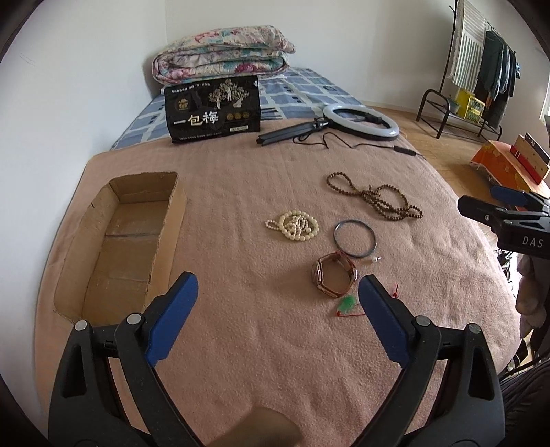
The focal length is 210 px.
[INFO] depth of the pinkish-brown fleece blanket @ (241, 193): 366 mm
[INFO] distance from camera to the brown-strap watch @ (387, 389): Not in the image
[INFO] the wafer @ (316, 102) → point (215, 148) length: No wafer in view
